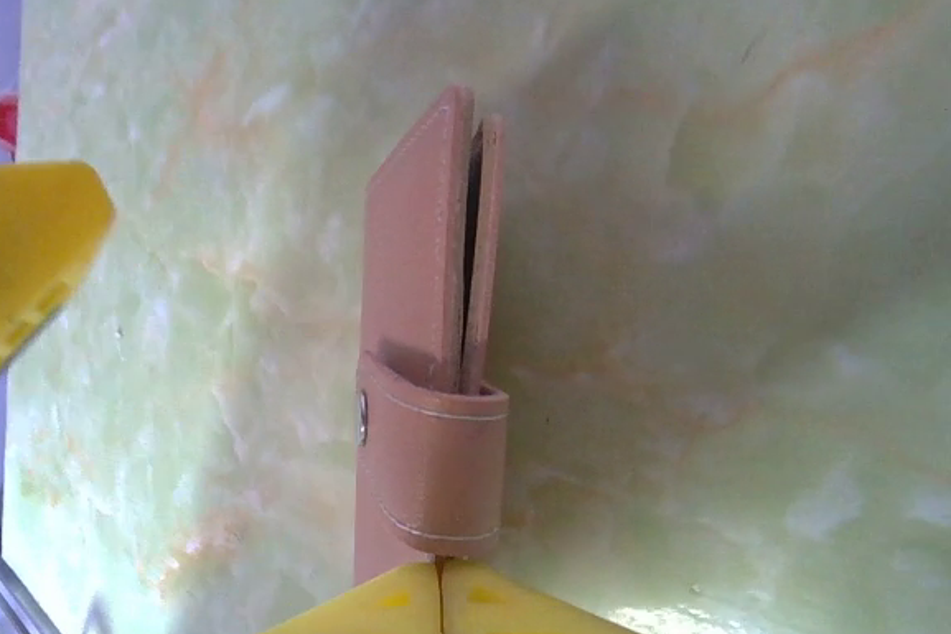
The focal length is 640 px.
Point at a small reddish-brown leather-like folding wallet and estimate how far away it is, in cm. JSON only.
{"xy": [432, 428], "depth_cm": 8.5}
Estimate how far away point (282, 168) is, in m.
0.213
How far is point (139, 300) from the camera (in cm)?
29.0
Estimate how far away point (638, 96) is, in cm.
12.9
